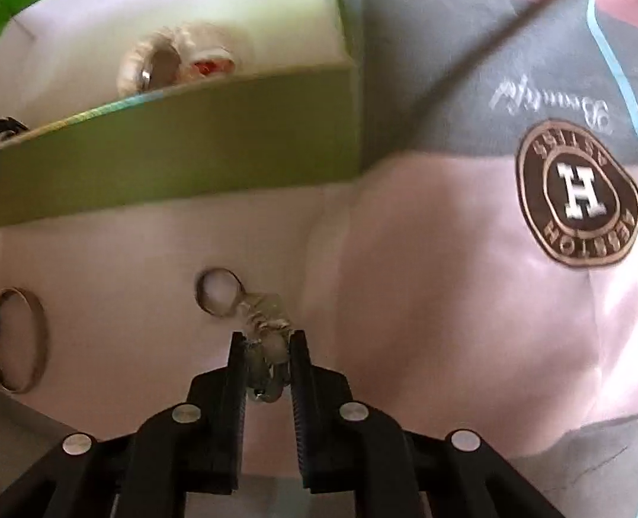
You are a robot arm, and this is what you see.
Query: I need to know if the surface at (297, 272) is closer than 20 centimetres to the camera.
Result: yes
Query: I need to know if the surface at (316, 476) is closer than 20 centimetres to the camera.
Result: yes
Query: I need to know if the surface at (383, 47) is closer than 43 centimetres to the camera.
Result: yes
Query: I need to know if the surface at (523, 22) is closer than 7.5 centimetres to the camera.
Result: no
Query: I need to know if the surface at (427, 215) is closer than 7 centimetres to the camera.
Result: no
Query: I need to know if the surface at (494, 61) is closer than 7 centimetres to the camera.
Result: no
